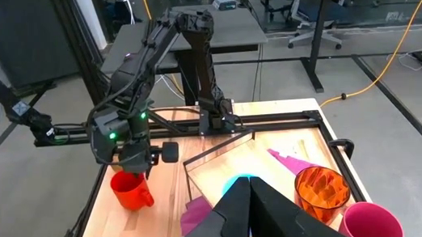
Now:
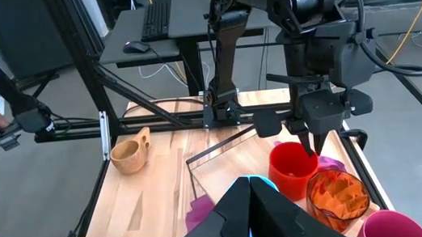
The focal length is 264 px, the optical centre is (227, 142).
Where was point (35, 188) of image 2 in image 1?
[27, 195]
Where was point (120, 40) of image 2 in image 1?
[120, 51]
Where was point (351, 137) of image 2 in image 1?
[338, 147]
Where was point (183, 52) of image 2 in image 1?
[181, 64]
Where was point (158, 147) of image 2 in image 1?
hidden
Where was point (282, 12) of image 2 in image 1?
moved
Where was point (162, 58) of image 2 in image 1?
[161, 70]
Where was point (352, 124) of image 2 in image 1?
[343, 138]
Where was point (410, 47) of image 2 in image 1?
[397, 67]
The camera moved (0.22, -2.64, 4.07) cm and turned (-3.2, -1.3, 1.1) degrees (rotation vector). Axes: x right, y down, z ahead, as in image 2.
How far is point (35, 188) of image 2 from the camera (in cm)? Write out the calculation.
Match in image 1: (27, 195)
Lens distortion: small
Corrected for the turn = (27, 195) rotated by (3.2, 1.3, -1.1) degrees = (39, 183)
Shift in y = 183 - 188 = -5 px, too small to triangulate
Estimated depth ≈ 184.5 cm
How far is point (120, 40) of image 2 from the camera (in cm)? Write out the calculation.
Match in image 1: (120, 51)
Lens distortion: small
Corrected for the turn = (120, 51) rotated by (3.2, 1.3, -1.1) degrees = (123, 37)
Shift in x = 123 - 120 = 3 px, too small to triangulate
Estimated depth ≈ 128.8 cm
